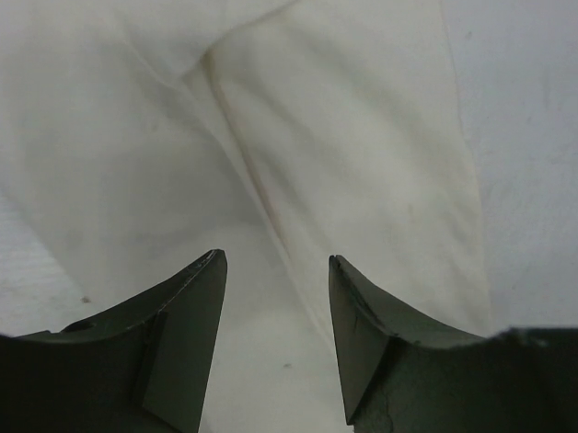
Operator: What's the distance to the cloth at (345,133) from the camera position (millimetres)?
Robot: Approximately 212 millimetres.
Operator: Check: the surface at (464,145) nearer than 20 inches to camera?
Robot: Yep.
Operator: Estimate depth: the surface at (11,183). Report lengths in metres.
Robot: I'd estimate 0.158 metres.
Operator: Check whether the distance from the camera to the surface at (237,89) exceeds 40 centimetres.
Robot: Nope.
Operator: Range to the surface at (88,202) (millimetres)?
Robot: I'd estimate 171 millimetres.
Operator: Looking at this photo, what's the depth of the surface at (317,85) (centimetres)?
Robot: 19.8 centimetres, roughly.
